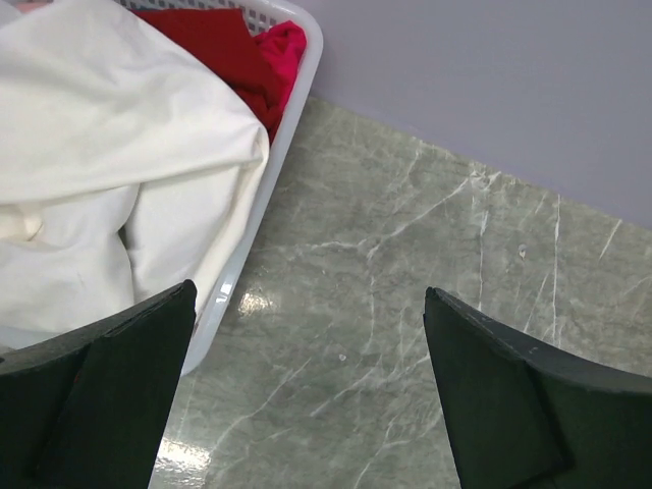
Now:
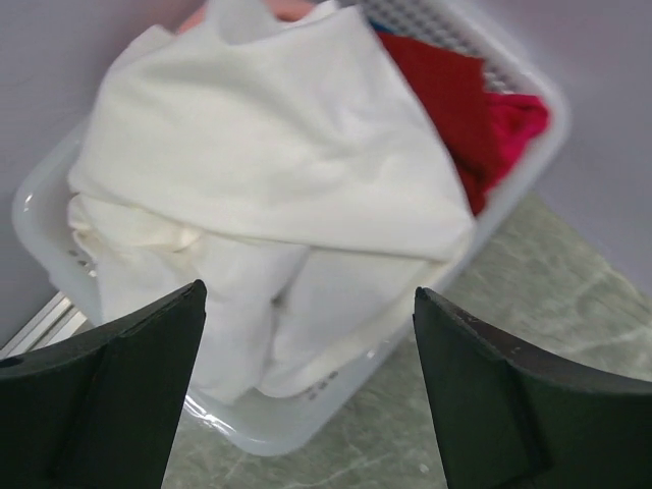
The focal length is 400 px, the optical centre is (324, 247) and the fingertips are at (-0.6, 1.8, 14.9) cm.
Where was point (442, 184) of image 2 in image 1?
[225, 104]
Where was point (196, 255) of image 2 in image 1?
[42, 233]
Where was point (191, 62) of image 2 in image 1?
out of view
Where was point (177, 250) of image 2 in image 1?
[29, 238]
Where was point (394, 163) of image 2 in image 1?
[178, 99]
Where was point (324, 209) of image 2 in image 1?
[135, 152]
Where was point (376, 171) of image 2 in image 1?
[167, 110]
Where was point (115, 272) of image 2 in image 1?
out of view
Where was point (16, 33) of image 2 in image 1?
out of view
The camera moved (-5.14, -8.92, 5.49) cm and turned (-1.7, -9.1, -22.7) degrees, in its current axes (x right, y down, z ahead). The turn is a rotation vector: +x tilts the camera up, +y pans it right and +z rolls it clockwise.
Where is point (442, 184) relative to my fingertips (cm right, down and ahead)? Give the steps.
Match in image 1: (225, 104)
Lens distortion: small
Without the rotation = (225, 104) rotated by (1.7, 9.1, 22.7) degrees = (352, 78)
Shift in y = 78 - 184 = -106 px
Pixels from centre = 78 - 247 = -169 px
Depth = (focal length * move down - pixels from centre * move ahead) / shift = (400 * (-8.92) - (-169) * 5.49) / (-106) = (-3568 - (-927.81)) / (-106) = -2640.19 / (-106) = 24.9 cm
Right of the camera = (x - centre x) * depth / focal length = (442 - 324) * 24.9 / 400 = 7.3 cm
Down from the camera = (y - centre y) * depth / focal length = (184 - 247) * 24.9 / 400 = -3.9 cm
From the fingertips = (right, down, depth) - fingertips = (7.3, -3.9, 24.9) - (-0.6, 1.8, 14.9) = (7.9, -5.7, 10.0) cm
Would the fingertips close on that exact spot? no
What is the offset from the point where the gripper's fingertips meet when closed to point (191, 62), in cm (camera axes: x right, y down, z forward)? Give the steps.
Match in image 1: out of view, so can't triangulate
Depth by eye: about 19.6 cm
Right of the camera = (x - centre x) * depth / focal length = (191 - 324) * 19.6 / 400 = -6.5 cm
Down from the camera = (y - centre y) * depth / focal length = (62 - 247) * 19.6 / 400 = -9.1 cm
From the fingertips = (right, down, depth) - fingertips = (-6.5, -9.1, 19.6) - (-0.6, 1.8, 14.9) = (-5.9, -10.9, 4.7) cm
Would the fingertips close on that exact spot? no
